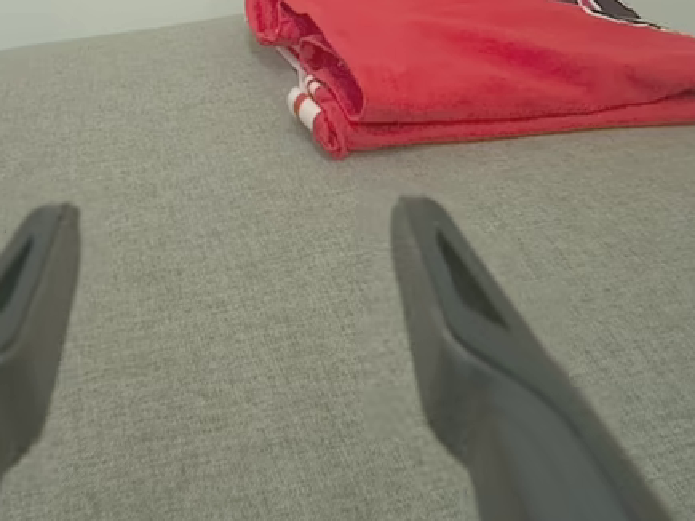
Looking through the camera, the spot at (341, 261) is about 27.5 cm away.
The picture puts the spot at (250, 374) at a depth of 23.7 cm.
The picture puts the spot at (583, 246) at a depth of 28.7 cm.
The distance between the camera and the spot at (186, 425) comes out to 22.2 cm.
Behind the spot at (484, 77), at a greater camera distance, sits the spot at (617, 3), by 9.8 cm.
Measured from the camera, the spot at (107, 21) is 61.9 cm away.
